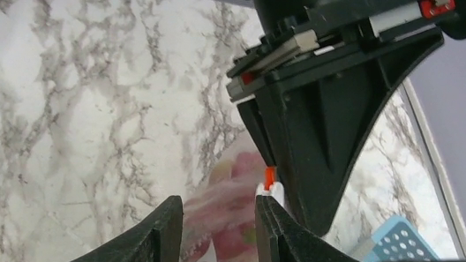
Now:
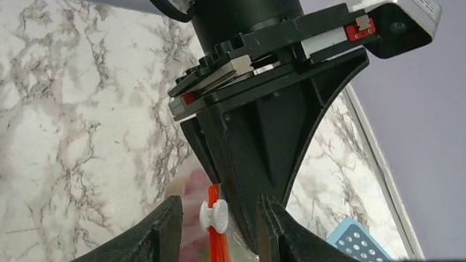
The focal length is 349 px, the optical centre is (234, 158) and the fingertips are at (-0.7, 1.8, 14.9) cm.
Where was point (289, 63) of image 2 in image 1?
[354, 43]
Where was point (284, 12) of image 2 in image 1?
out of view
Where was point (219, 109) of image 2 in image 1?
[279, 89]
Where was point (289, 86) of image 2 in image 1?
[353, 66]
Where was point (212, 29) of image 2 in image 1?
[273, 6]
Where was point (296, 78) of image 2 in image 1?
[361, 58]
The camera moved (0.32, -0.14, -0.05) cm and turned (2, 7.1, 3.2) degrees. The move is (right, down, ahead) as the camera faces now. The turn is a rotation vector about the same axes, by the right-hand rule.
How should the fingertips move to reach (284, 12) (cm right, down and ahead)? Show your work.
In image 1: out of view, so can't triangulate
Depth ≈ 16.9 cm
Right of the camera = (x - centre x) * depth / focal length = (284 - 234) * 16.9 / 349 = 2.4 cm
Down from the camera = (y - centre y) * depth / focal length = (12 - 158) * 16.9 / 349 = -7.1 cm
Offset = (right, down, depth) - fingertips = (2.4, -7.1, 16.9) - (-0.7, 1.8, 14.9) = (3.1, -8.9, 2.0) cm
Would closing now pinch that exact spot? no
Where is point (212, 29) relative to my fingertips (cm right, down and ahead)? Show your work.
In image 1: (273, 6)
Lens distortion: small
Without the rotation = (273, 6) rotated by (-2, -7.1, -3.2) degrees = (221, 20)
Disparity in x = 221 - 212 = 9 px, too small to triangulate
Depth ≈ 17.4 cm
Right of the camera = (x - centre x) * depth / focal length = (212 - 234) * 17.4 / 349 = -1.1 cm
Down from the camera = (y - centre y) * depth / focal length = (29 - 158) * 17.4 / 349 = -6.4 cm
Offset = (right, down, depth) - fingertips = (-1.1, -6.4, 17.4) - (-0.7, 1.8, 14.9) = (-0.4, -8.2, 2.5) cm
Would closing now pinch that exact spot? no
